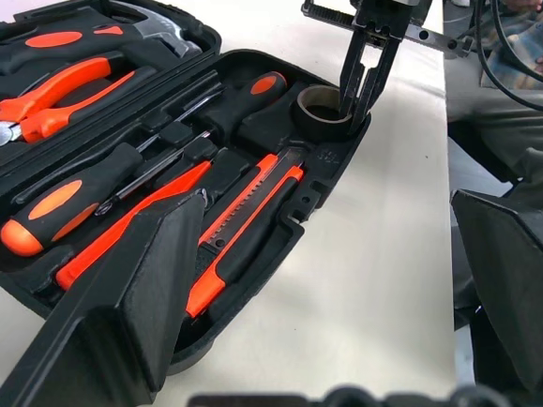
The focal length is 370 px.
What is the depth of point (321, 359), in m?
0.181
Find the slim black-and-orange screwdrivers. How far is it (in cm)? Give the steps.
Pixel: (79, 203)
Edges: (59, 183), (85, 219)
Apparent size = √((85 - 59)² + (219 - 183)²) = 44 px
True size ≈ 2.4 cm
Distance = focal length · true size / apparent size = 370 · 2.4 / 44 = 20.2 cm
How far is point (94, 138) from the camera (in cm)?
21.7
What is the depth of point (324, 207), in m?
0.246
